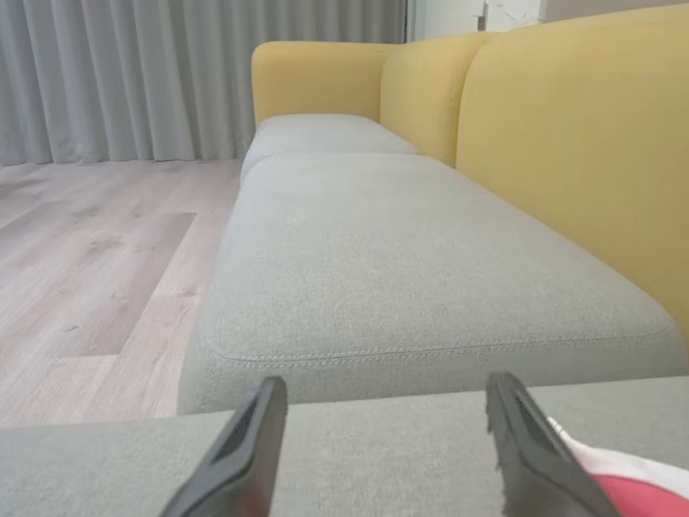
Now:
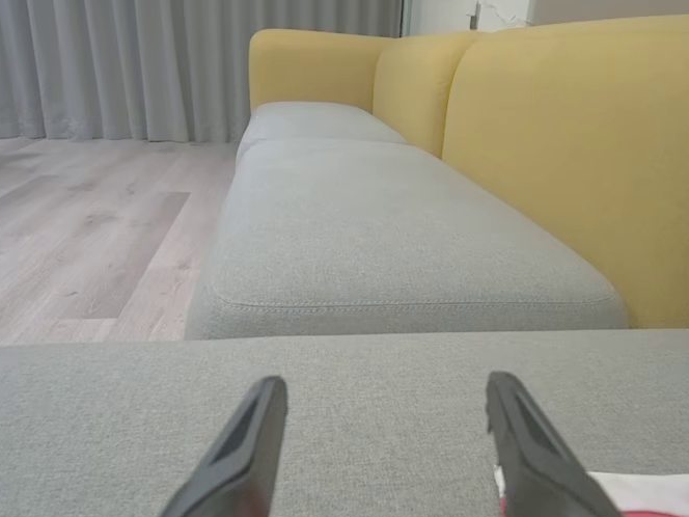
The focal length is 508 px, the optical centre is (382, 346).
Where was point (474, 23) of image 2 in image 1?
[482, 24]
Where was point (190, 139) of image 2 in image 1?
[196, 157]
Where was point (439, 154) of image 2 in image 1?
[453, 163]
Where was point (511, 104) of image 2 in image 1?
[531, 107]
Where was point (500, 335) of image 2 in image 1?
[555, 401]
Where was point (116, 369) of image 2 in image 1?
[72, 477]
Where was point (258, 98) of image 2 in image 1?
[263, 112]
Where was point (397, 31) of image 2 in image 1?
[402, 35]
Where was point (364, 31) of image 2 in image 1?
[368, 37]
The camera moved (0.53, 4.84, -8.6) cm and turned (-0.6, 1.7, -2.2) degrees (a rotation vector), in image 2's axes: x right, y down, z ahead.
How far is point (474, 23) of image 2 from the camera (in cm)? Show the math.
Match in image 1: (482, 24)
Lens distortion: small
Corrected for the turn = (482, 24) rotated by (0.6, -1.7, 2.2) degrees = (479, 22)
Parallax in x = 479 - 474 = 5 px, too small to triangulate
Depth ~ 205.6 cm
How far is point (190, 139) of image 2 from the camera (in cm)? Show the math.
Match in image 1: (196, 157)
Lens distortion: small
Corrected for the turn = (196, 157) rotated by (0.6, -1.7, 2.2) degrees = (186, 141)
Parallax in x = 186 - 190 = -4 px, too small to triangulate
Depth ~ 341.2 cm
